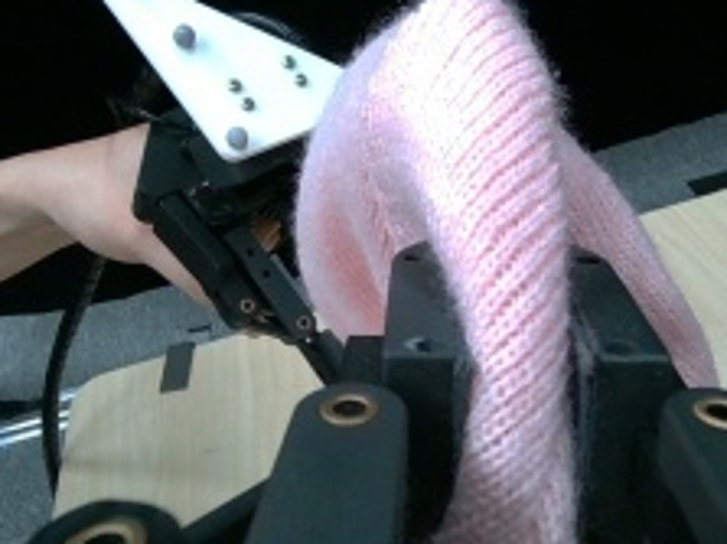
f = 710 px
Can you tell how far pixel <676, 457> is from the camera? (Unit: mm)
66 mm.

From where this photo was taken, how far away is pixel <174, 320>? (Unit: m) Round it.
1.48 m.

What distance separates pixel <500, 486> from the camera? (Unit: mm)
77 mm.

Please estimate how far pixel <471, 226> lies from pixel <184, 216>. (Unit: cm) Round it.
20 cm.

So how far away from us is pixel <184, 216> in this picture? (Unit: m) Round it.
0.26 m.

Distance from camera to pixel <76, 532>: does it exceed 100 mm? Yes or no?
No.

